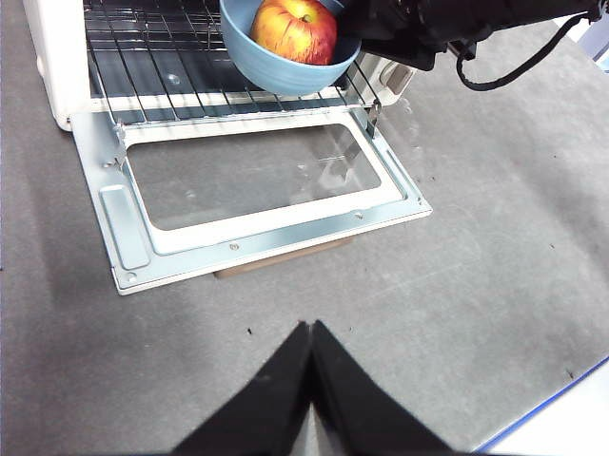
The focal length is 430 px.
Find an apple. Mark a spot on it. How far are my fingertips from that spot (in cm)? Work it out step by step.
Where the fingertips would meet: at (315, 332), depth ≈ 12.3 cm
Apple: at (297, 28), depth ≈ 33.8 cm
Forward = object depth − fingertip depth = 33.8 − 12.3 = 21.5 cm
Right of the fingertips ≈ -1.2 cm
Down from the fingertips ≈ -18.6 cm
Total distance = √(forward² + right² + down²) = √(21.5² + (-1.2)² + (-18.6)²) = 28.5 cm
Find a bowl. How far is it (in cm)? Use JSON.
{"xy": [278, 75], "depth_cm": 34.3}
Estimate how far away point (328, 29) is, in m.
0.35
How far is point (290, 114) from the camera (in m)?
0.44
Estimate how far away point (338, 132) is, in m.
0.52
